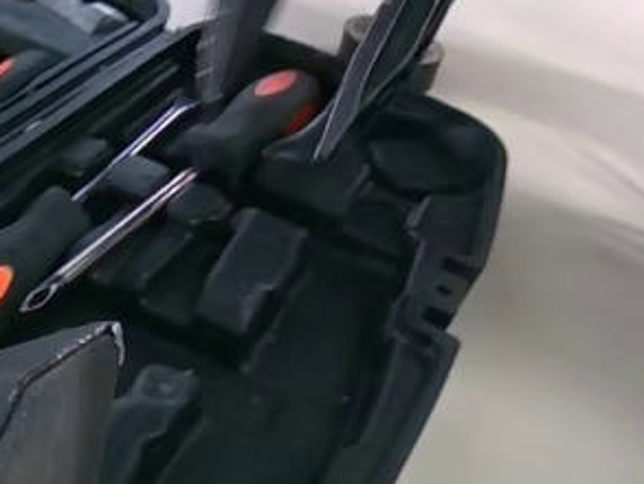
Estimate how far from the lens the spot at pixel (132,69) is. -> 30.3 centimeters
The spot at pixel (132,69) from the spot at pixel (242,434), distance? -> 14.9 centimeters
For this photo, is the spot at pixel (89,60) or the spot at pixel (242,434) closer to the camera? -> the spot at pixel (242,434)
